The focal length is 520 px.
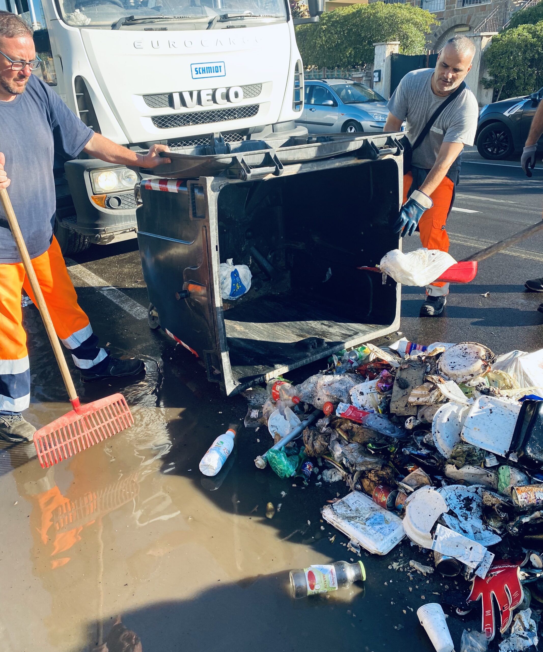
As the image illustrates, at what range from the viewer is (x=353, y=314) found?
3977mm

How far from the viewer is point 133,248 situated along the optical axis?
6242mm

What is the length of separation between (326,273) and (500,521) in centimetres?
244

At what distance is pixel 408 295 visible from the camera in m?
4.72

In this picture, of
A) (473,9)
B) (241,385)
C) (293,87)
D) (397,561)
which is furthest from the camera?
(473,9)

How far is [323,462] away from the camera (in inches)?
104

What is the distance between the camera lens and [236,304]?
14.2ft

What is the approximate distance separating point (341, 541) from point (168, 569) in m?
0.74

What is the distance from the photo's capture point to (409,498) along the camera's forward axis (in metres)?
2.25

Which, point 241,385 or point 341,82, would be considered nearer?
point 241,385

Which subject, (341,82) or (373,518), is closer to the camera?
(373,518)

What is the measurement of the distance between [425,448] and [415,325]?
183cm

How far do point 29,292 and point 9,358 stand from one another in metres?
0.50

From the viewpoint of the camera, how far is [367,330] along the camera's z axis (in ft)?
12.2

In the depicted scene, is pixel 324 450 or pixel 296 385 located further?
pixel 296 385

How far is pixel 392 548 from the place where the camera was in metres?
2.18

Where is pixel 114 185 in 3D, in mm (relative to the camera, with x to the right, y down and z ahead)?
(-1310, -1177, 4336)

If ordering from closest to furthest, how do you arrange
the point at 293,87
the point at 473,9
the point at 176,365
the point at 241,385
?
the point at 241,385 < the point at 176,365 < the point at 293,87 < the point at 473,9

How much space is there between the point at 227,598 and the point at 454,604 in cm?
86

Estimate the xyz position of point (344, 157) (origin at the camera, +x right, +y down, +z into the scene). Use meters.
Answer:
(0.43, -0.99, 3.04)

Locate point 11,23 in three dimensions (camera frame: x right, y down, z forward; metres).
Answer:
(-1.26, -1.46, 2.51)

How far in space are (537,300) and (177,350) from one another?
3.05 meters

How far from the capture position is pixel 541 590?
6.13 ft
